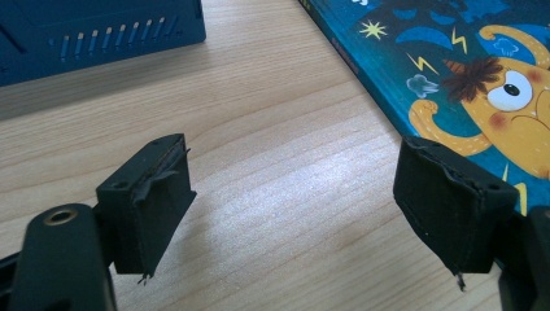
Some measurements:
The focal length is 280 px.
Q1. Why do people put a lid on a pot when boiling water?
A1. The lid keeps heat and steam in, so the water boils faster.

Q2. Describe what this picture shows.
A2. A gripper's two fingers are held open above a light wood-grain surface, with a slotted dark blue object at the upper left and a colourful item showing a one-eyed cartoon creature at the upper right.

Q3. So how far away from us is the spot at <433, 232> in this picture?
A3. 3.2 in

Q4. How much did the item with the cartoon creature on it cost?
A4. Can't tell from the photo.

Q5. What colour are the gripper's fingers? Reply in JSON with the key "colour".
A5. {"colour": "black"}

